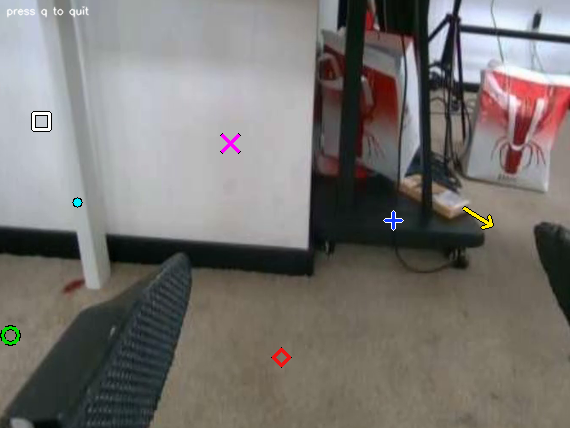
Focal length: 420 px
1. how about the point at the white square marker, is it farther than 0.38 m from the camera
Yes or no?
Yes.
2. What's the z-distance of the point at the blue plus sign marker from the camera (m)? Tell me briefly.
It's about 0.966 m away.
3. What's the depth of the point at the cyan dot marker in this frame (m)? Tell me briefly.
0.815 m or so.
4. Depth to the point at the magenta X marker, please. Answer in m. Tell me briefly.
Depth: 0.850 m.
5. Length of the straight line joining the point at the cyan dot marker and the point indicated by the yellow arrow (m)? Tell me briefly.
That's roughly 1.044 m.
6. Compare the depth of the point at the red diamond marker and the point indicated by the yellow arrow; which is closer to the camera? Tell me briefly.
The point at the red diamond marker is the nearer one.
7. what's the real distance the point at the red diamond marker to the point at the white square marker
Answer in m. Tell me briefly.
It comes to 0.594 m.
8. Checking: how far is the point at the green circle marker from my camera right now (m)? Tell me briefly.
Roughly 0.767 m from the viewpoint.
